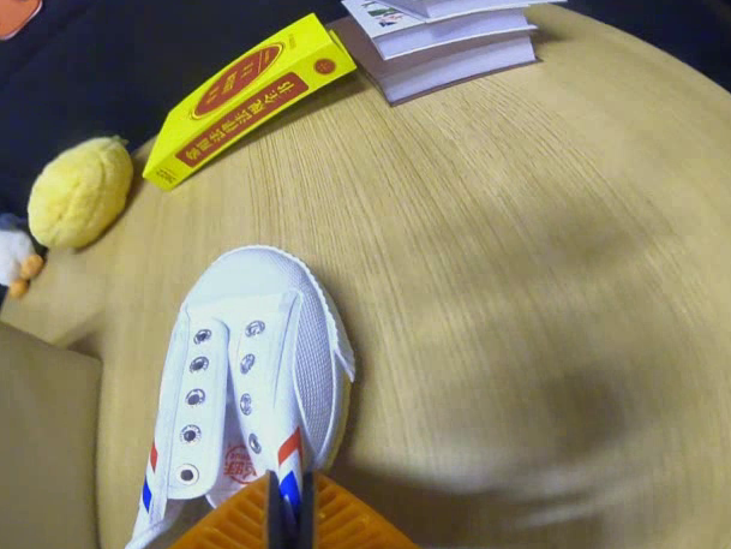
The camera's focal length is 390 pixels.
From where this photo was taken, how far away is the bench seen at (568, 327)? approx. 6.3 inches
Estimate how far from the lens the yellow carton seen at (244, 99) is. approx. 12.8 inches
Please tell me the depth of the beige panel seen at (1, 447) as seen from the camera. approx. 6.0 inches
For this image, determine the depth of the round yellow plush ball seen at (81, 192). approx. 14.7 inches
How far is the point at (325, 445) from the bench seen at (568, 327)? approx. 4.7 inches
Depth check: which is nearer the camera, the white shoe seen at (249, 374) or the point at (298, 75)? the white shoe seen at (249, 374)
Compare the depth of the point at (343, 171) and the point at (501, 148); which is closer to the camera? the point at (501, 148)
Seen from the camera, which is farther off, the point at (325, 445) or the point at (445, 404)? the point at (445, 404)
